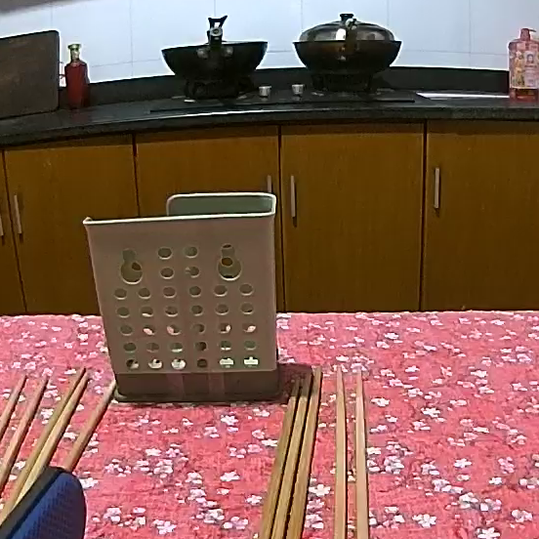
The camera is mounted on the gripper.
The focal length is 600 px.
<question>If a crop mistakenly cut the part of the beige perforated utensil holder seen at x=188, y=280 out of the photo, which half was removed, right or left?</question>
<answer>Left.</answer>
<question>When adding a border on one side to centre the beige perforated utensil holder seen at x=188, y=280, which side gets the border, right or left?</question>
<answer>Left.</answer>
